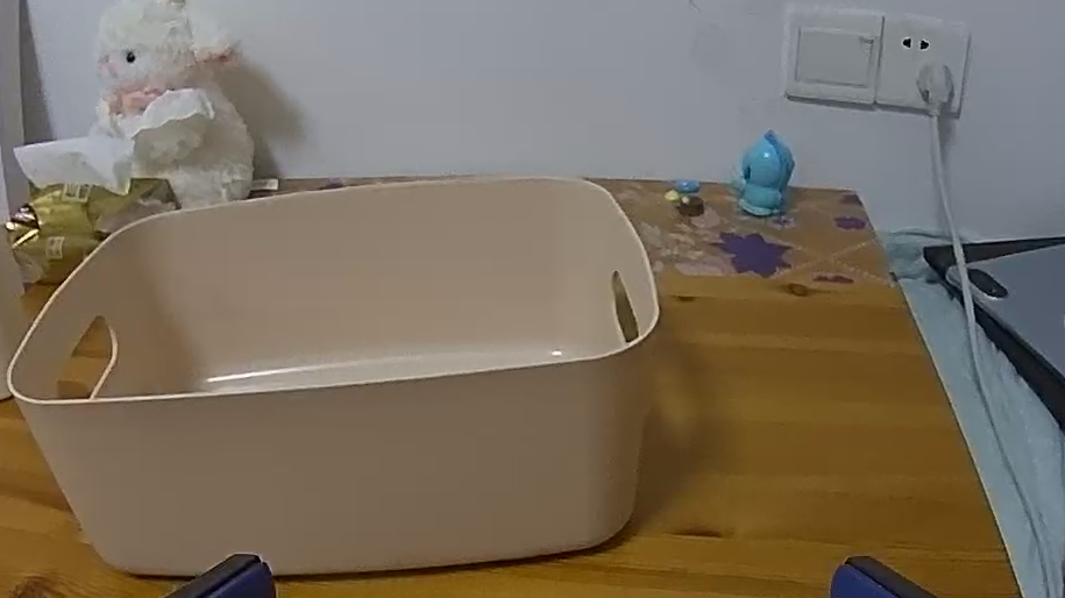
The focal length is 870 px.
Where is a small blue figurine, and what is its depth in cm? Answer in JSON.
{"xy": [767, 168], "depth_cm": 71.5}
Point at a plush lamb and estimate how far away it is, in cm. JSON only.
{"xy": [160, 52], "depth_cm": 68.0}
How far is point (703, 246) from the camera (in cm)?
69.1
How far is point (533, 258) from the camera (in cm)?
51.7
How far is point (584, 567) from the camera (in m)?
0.40
